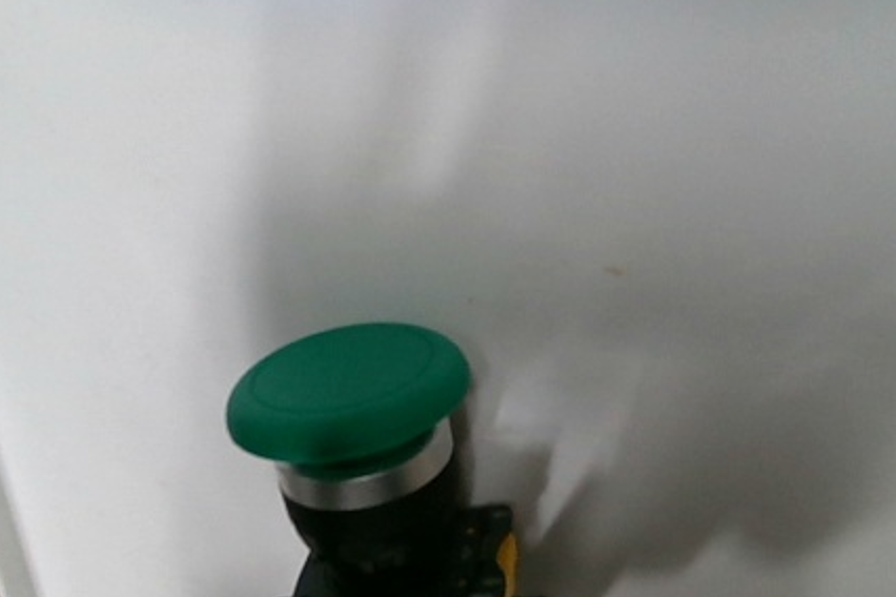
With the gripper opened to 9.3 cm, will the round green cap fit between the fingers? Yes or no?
Yes.

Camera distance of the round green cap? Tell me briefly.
The round green cap sits about 13.1 cm away.

